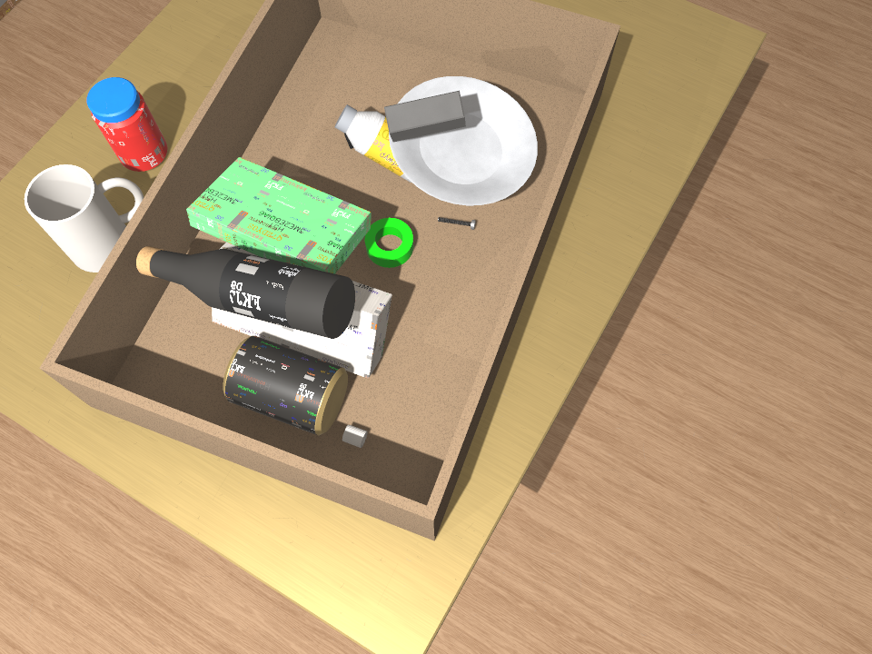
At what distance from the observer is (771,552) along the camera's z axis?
1.66 metres

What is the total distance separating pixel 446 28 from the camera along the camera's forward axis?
101.0 centimetres

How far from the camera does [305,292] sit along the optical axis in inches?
28.69

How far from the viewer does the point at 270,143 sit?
99.7 cm

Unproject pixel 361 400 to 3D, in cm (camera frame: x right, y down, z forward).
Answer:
(-8.0, 7.9, 86.4)

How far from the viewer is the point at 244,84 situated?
3.071ft

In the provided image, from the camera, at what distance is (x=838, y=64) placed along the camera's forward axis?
2.16 m

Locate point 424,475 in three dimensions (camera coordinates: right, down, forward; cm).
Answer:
(-1.2, 15.5, 83.1)

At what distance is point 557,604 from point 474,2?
117.7 centimetres

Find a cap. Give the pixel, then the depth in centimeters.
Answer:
(354,436), 83.0 centimeters

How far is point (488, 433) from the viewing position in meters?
0.85

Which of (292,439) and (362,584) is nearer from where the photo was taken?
(362,584)

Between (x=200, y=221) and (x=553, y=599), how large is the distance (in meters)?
1.14

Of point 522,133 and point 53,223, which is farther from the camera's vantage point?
point 522,133

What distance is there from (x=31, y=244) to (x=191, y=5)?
15.69 inches

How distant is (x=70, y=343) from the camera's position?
774mm

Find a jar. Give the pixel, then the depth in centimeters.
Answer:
(127, 123), 90.3 centimeters

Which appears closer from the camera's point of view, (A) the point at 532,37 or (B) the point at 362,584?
(B) the point at 362,584

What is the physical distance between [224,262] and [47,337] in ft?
0.92
